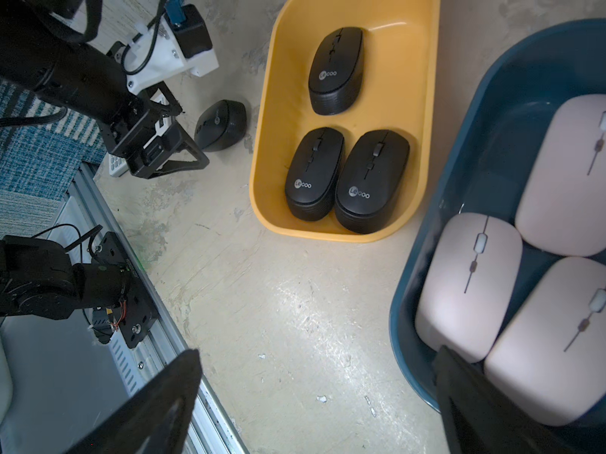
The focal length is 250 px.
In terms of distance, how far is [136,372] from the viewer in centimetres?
39.8

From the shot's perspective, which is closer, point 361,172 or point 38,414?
point 361,172

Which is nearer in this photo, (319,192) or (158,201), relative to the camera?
(319,192)

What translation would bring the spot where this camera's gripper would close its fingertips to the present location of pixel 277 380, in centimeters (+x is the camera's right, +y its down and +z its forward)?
(-3.3, 10.9, 19.1)

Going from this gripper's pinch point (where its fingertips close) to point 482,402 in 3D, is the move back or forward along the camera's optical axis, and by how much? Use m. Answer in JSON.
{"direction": "back", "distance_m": 0.025}

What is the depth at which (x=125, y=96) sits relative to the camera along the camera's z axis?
0.864 ft

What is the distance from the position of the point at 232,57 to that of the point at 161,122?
19.6cm

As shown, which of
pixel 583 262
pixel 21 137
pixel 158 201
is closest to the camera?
pixel 583 262

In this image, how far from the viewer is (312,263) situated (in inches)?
11.33

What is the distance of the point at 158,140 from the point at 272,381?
275 millimetres

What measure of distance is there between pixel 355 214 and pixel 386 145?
0.069 m

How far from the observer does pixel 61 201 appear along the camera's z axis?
60.5 cm

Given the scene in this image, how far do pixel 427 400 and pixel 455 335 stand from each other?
2.29 inches

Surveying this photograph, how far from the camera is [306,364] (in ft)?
0.895

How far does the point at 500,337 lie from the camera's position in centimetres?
18.0

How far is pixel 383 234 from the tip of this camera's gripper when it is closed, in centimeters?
12.0

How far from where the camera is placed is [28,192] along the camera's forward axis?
0.558m

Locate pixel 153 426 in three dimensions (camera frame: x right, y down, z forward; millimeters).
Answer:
(-43, 54, 76)

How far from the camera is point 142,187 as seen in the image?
464 mm

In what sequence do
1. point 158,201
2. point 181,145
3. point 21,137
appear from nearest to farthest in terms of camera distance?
point 181,145
point 158,201
point 21,137

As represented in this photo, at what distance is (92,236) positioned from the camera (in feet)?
1.566

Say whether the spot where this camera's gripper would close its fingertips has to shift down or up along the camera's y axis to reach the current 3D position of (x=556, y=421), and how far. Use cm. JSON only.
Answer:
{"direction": "down", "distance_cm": 7.1}

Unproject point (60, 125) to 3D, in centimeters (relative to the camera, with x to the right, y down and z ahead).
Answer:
(-47.8, -18.8, 53.0)

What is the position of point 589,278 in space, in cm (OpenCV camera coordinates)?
(19.4, 3.3, 16.2)

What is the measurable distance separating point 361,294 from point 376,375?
7.0cm

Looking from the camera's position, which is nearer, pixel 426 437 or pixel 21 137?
pixel 426 437

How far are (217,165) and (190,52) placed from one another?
147mm
